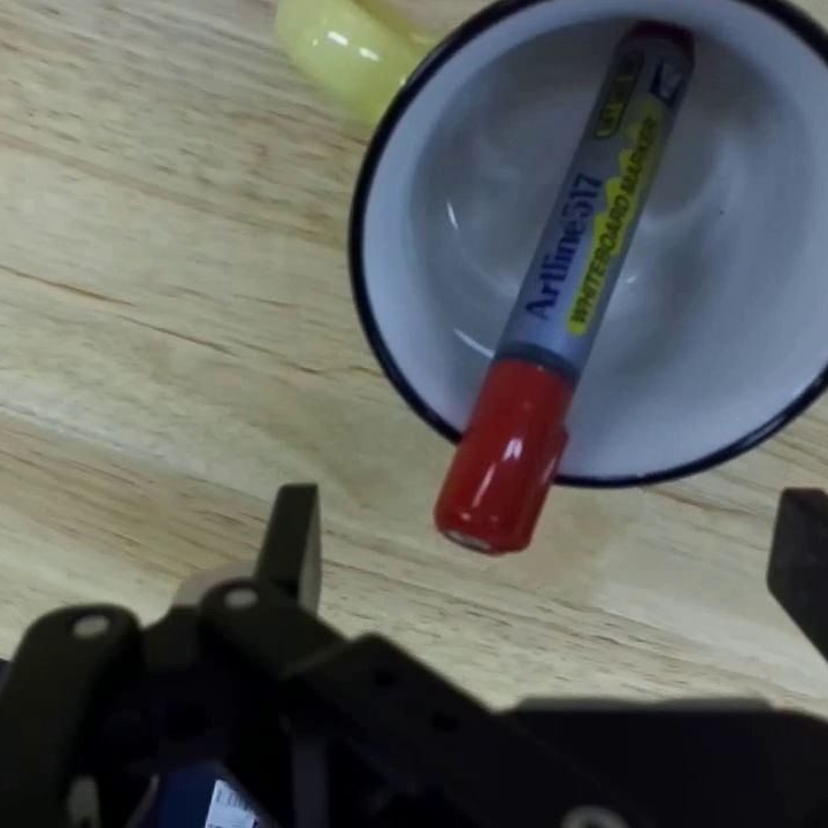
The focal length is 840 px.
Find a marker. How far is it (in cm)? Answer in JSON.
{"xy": [568, 282], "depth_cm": 16.8}
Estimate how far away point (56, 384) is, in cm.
28.8
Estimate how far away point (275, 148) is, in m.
0.240
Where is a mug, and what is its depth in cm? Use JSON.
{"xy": [786, 304], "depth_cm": 17.4}
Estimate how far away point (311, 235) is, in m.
0.250
